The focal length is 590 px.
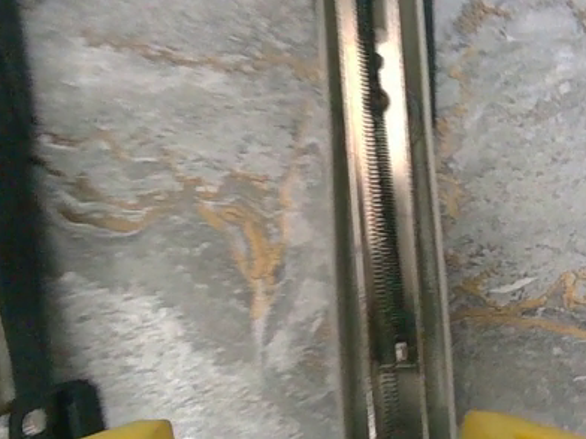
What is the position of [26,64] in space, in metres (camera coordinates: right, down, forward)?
(-0.080, -0.046, 0.177)

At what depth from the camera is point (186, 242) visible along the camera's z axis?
0.162 metres

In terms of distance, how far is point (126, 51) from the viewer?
0.561 feet

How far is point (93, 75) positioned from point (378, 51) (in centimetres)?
9.2

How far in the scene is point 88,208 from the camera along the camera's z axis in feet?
0.561

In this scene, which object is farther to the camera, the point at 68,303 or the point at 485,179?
the point at 68,303

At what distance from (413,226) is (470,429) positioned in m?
0.046

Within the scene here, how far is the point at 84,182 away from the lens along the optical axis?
0.564 ft

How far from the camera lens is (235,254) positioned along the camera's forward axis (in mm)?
158

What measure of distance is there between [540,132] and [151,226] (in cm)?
10.5

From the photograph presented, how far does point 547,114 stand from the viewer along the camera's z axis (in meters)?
0.138

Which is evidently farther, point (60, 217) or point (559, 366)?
point (60, 217)

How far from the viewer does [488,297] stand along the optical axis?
13.9 centimetres

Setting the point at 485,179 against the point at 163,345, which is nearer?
the point at 485,179

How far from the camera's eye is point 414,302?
0.121 metres

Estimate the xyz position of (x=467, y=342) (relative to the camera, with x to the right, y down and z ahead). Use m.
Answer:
(0.042, 0.030, 0.140)

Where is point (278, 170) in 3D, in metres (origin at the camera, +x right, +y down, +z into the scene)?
(-0.004, -0.013, 0.156)

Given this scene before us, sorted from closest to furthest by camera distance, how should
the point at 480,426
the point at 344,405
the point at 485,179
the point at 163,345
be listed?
the point at 480,426, the point at 344,405, the point at 485,179, the point at 163,345

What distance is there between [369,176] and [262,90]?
50 mm

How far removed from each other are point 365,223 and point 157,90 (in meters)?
0.079

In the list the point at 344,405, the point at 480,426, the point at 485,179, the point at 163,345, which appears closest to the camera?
the point at 480,426

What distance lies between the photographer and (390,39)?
123 mm

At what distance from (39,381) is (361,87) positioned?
0.362ft
